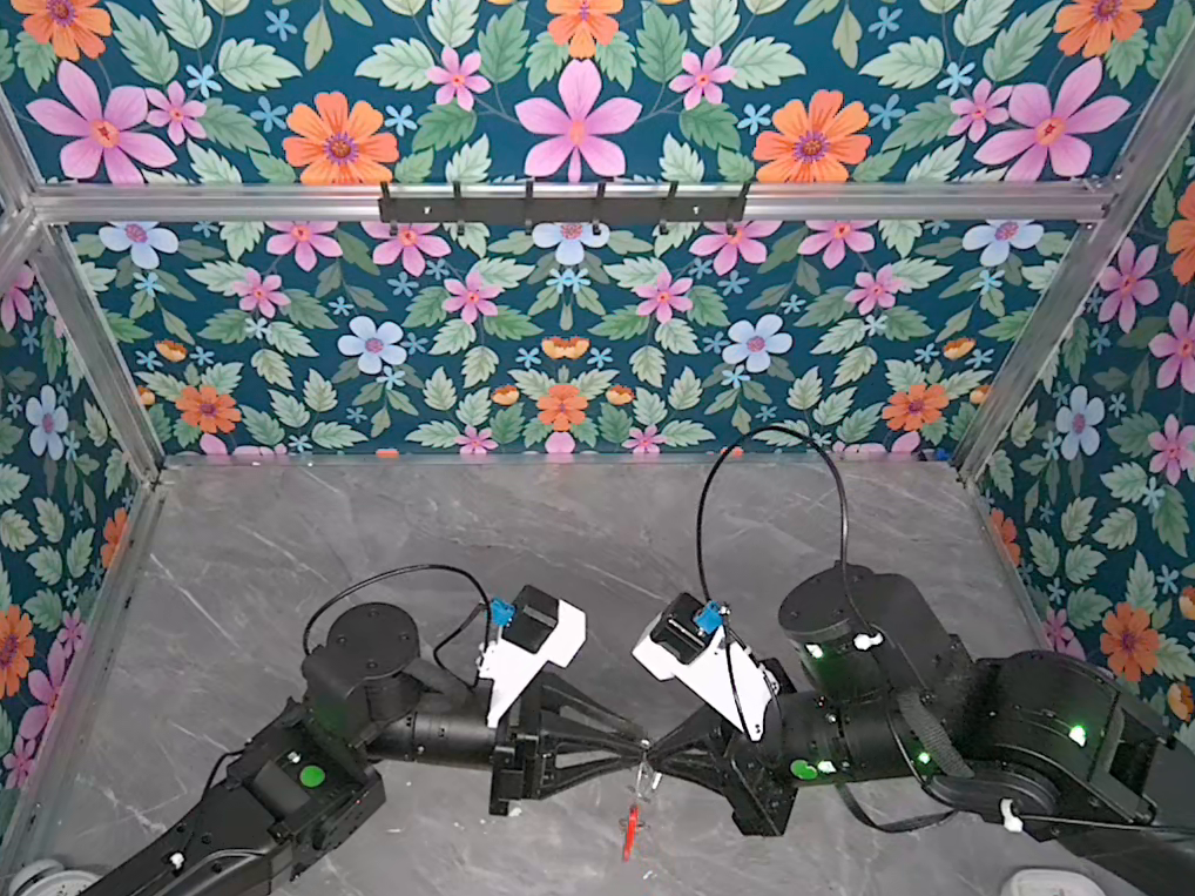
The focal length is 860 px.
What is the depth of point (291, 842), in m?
0.517
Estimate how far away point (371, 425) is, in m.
1.225
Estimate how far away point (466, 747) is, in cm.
57.7
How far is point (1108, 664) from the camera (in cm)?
99.7
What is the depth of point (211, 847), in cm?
49.9
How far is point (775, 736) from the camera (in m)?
0.520
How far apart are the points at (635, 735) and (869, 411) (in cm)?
79.9
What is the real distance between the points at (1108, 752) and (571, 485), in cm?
85.0
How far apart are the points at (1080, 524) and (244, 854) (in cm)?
102.5
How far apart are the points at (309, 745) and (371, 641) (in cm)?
9.3
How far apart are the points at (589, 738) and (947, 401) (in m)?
0.894
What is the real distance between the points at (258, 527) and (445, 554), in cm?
26.2
